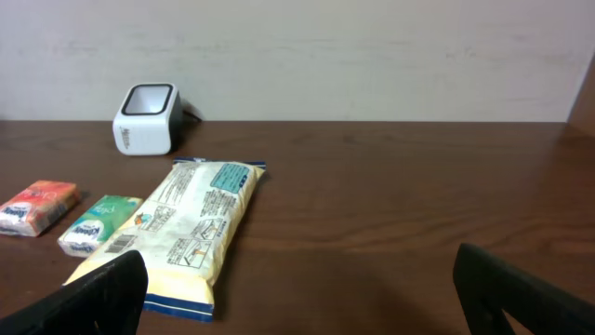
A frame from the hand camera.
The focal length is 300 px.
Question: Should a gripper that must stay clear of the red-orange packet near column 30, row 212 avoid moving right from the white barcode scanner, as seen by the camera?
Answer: no

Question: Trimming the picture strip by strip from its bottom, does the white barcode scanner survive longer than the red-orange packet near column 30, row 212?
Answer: yes

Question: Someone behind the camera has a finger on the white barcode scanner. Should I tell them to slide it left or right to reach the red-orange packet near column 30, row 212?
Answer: left

